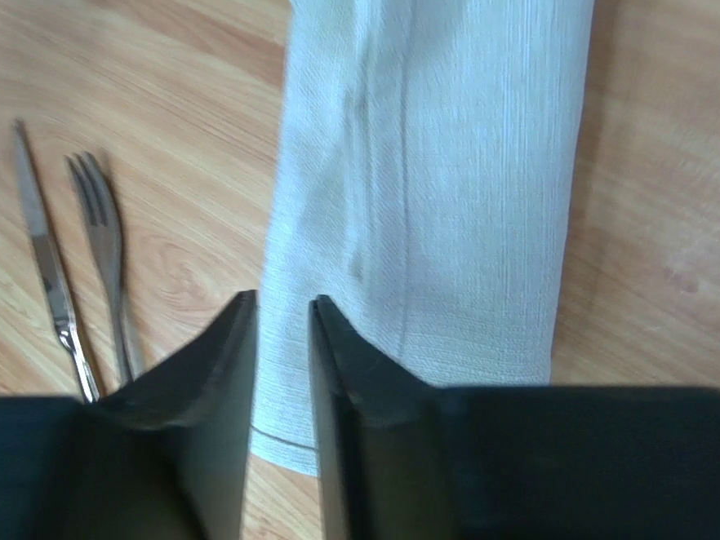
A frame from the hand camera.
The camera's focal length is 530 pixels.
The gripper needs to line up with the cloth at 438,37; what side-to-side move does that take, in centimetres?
It's 4.5 cm to the right.
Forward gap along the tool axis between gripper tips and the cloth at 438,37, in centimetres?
About 6.2 cm along the axis.
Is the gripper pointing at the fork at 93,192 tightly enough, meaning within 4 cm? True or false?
false
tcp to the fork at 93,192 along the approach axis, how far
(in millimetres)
Roughly 93 mm ahead of the tips.
